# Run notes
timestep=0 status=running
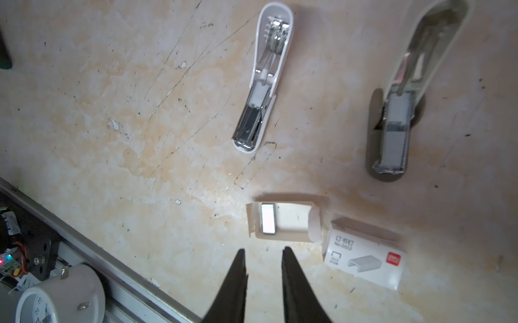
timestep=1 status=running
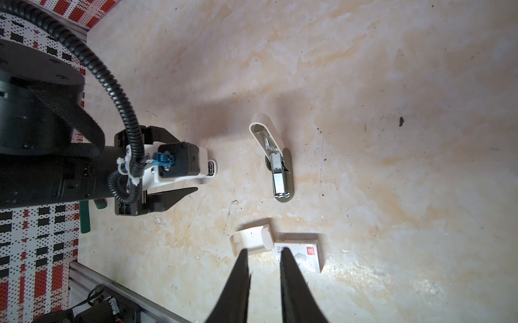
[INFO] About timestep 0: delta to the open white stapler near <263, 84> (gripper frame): Right: 0.3 cm, up: 7.0 cm, forward: 10.7 cm
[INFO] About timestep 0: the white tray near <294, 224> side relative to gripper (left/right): Right
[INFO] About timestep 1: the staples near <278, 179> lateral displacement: Right: 2.3 cm
